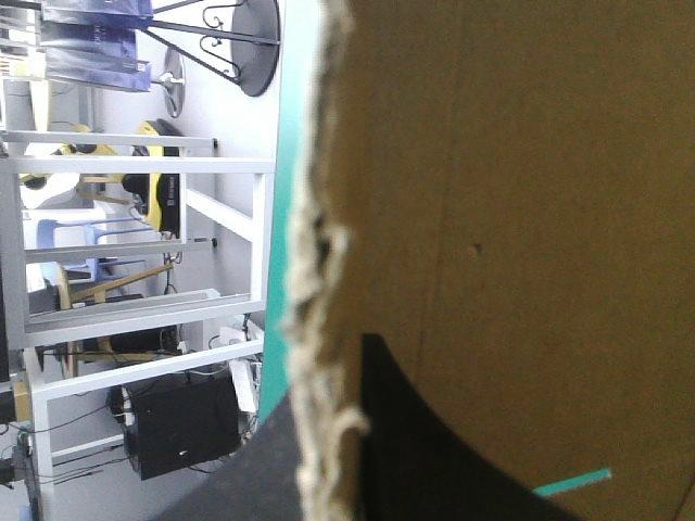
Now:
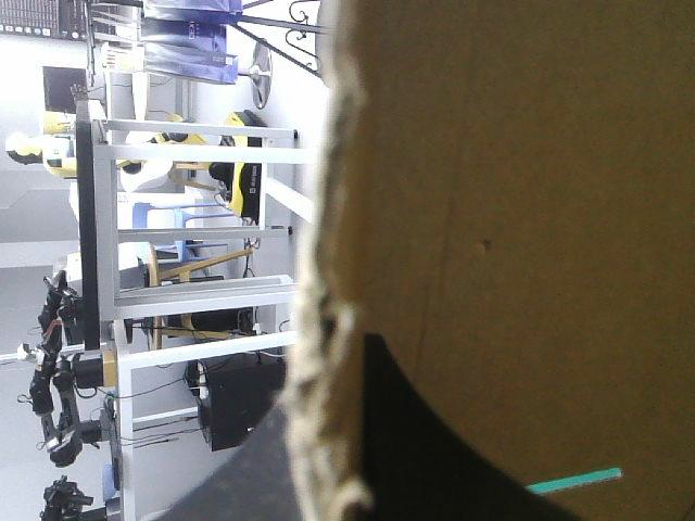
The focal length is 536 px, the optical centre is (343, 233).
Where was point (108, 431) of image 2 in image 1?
[22, 469]
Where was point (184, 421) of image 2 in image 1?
[108, 451]
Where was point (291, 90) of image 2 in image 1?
[207, 98]
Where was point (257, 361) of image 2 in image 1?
[187, 382]
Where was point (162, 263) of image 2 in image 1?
[73, 283]
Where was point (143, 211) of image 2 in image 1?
[49, 228]
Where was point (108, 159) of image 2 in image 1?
[9, 173]
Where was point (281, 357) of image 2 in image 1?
[213, 375]
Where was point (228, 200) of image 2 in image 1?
[144, 213]
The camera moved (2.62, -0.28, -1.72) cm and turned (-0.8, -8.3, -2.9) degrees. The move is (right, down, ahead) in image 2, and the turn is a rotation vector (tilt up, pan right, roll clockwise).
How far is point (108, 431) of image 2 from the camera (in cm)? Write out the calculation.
Match in image 1: (22, 469)
Lens distortion: small
With the camera's turn undone = (22, 469) rotated by (0.8, 8.3, 2.9) degrees = (111, 430)
Shift in x = 111 - 108 = 3 px, too small to triangulate
Depth by eye ≈ 218.0 cm
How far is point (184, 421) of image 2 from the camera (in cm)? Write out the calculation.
Match in image 1: (108, 451)
Lens distortion: small
With the camera's turn undone = (108, 451) rotated by (0.8, 8.3, 2.9) degrees = (187, 422)
Shift in x = 187 - 184 = 3 px, too small to triangulate
Depth by eye ≈ 277.6 cm
